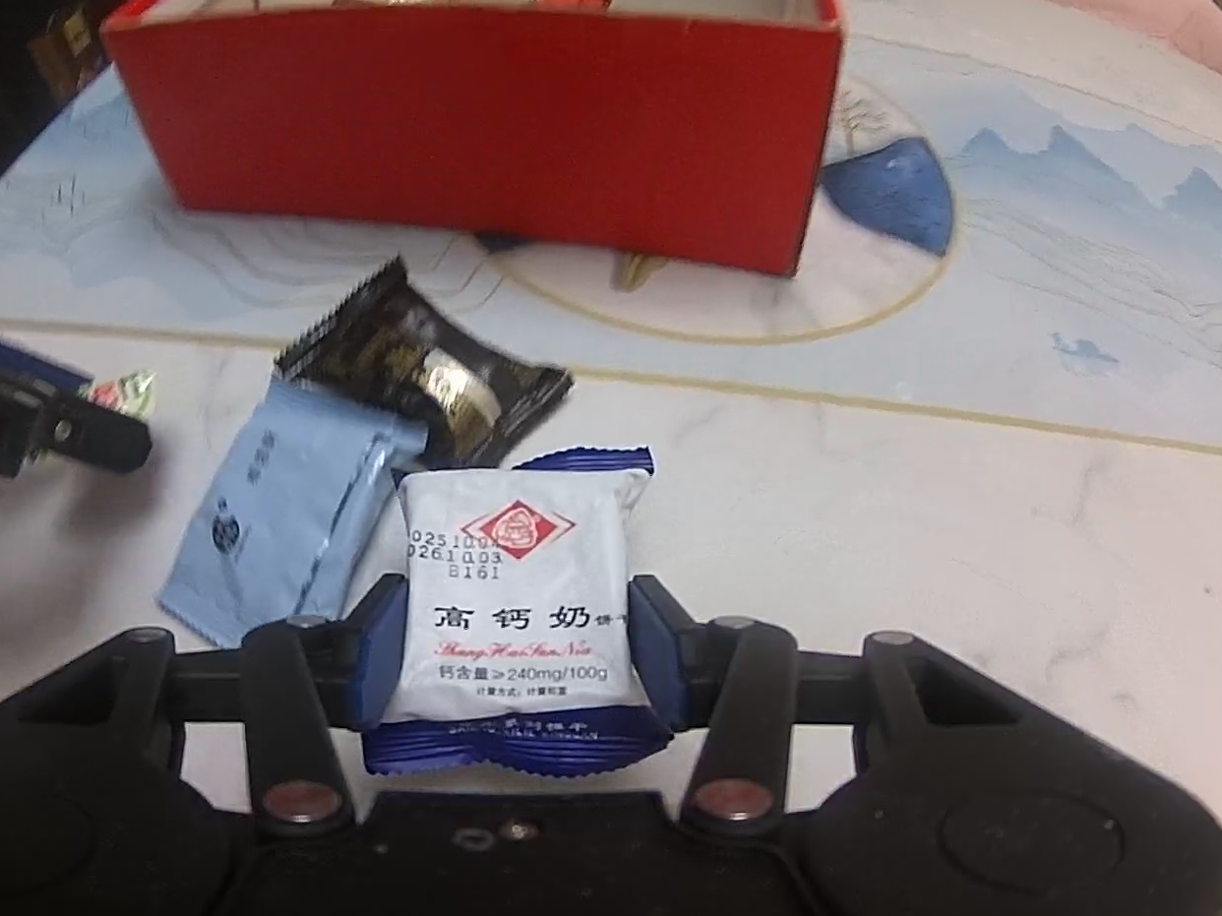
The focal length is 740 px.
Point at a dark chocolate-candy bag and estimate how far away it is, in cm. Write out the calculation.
Location: (386, 350)
Edge pixels: (332, 312), (520, 440)
Span in the image = sqrt((520 - 332)^2 + (440 - 312)^2) = 227 px
True span ≈ 7.4 cm
Depth = focal length * true span / span in the image = 740 * 7.4 / 227 = 24.1 cm
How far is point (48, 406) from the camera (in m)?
0.152
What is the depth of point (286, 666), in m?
0.083
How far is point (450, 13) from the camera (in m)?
0.199
